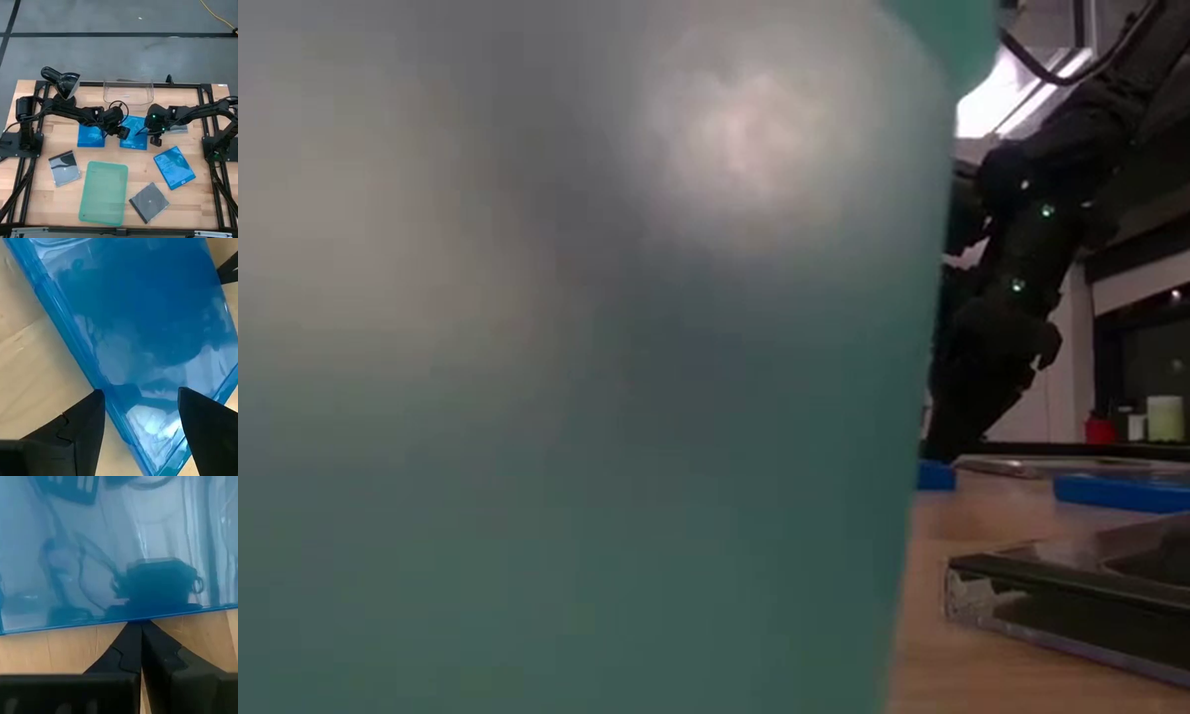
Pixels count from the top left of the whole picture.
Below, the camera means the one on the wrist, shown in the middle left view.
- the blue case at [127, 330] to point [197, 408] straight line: 7.0 centimeters
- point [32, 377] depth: 11.6 centimeters
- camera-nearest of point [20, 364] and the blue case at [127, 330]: Point [20, 364]
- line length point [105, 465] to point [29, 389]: 7.1 centimeters
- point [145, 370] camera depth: 14.4 centimeters
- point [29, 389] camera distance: 11.5 centimeters
